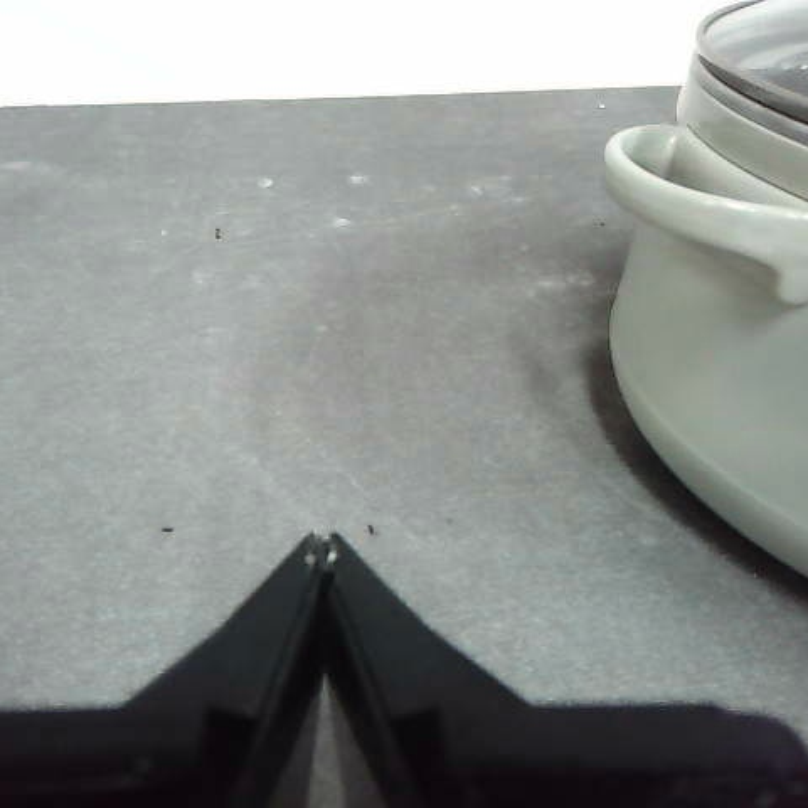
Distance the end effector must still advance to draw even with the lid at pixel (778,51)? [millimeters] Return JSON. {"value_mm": 201}
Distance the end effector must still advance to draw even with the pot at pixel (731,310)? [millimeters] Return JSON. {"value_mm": 99}
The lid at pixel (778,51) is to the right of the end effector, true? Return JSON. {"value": true}
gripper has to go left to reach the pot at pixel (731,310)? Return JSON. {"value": false}
